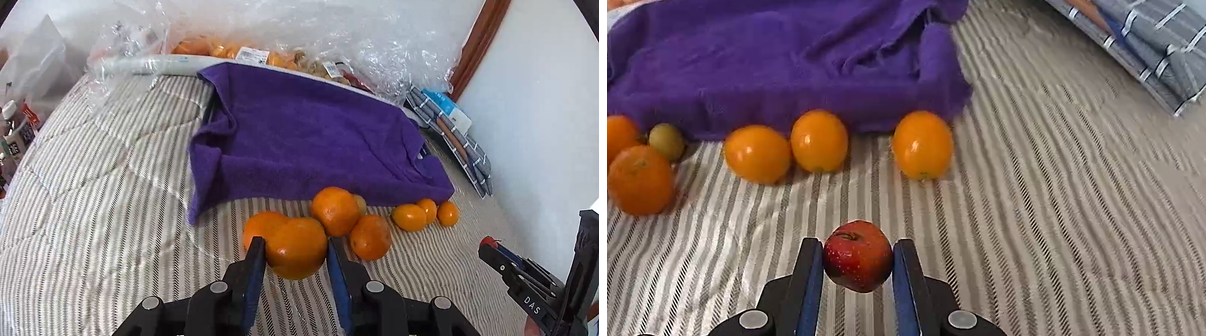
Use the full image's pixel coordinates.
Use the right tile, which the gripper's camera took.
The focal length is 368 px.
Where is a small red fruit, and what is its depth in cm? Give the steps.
Location: (858, 265)
Opposite edges: (833, 232), (884, 282)
Apparent size = sqrt((884 - 833)**2 + (282 - 232)**2) = 71 px
Physical size ~ 2.2 cm
Depth = focal length * physical size / apparent size = 368 * 2.2 / 71 = 11.4 cm
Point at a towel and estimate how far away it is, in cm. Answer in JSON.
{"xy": [778, 49], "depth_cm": 29.4}
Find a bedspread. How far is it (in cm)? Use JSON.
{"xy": [1088, 227], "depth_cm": 15.9}
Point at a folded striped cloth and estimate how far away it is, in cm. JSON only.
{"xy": [1118, 18], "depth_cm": 22.7}
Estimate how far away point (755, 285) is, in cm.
15.5
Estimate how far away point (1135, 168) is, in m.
0.180
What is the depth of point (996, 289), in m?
0.143
